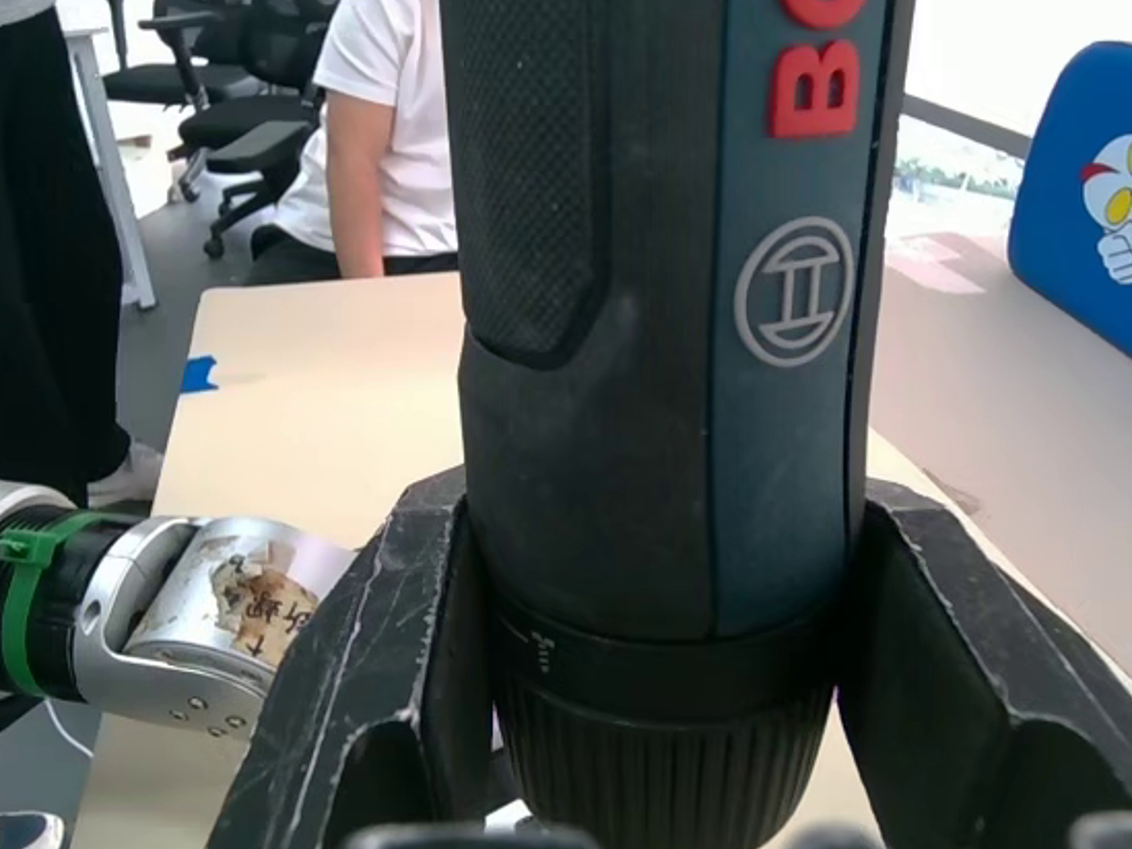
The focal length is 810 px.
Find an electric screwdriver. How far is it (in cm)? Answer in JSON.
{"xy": [675, 77], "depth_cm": 5.4}
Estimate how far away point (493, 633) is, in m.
0.08
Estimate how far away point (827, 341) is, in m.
0.06
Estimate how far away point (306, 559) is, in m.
0.23
